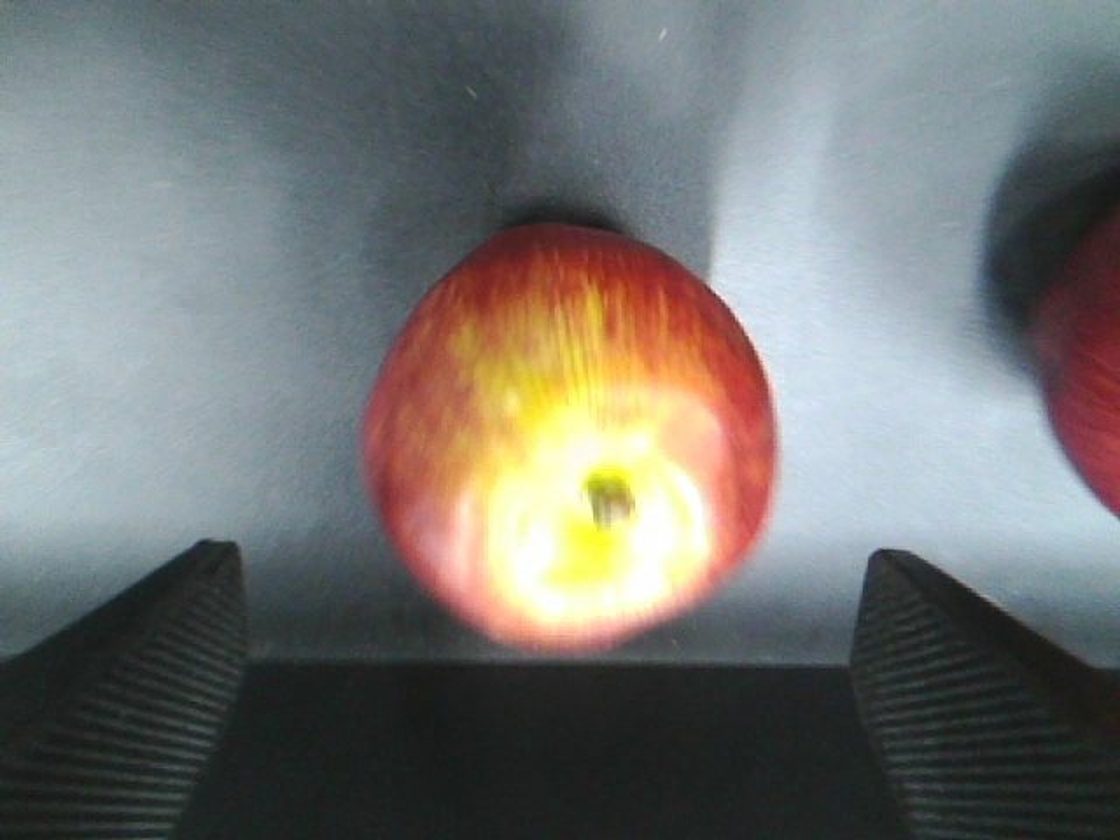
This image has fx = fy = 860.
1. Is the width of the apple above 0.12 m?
No
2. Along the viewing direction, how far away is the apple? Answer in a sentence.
It's about 0.128 m away.
